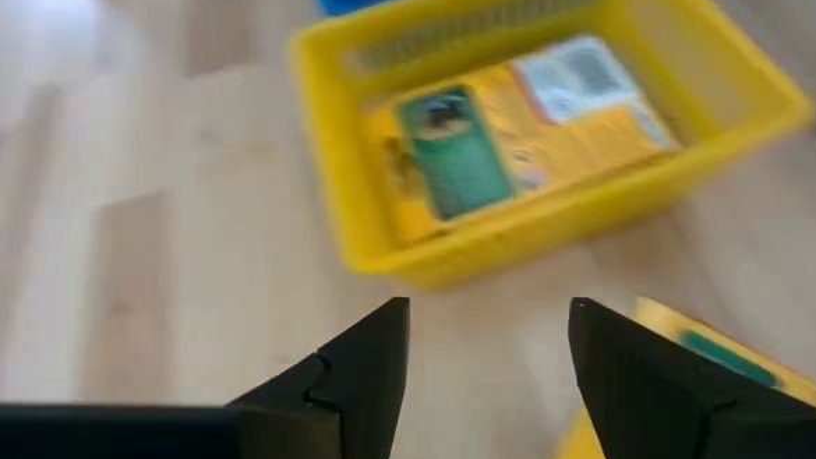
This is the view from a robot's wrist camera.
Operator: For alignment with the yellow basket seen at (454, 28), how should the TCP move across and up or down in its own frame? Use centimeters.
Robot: 0.8cm to the left / 7.2cm up
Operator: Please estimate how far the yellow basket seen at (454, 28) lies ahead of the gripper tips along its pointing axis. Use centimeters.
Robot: approximately 12.0cm
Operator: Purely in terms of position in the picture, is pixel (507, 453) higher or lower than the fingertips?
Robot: lower
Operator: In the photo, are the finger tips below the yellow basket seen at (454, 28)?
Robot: yes
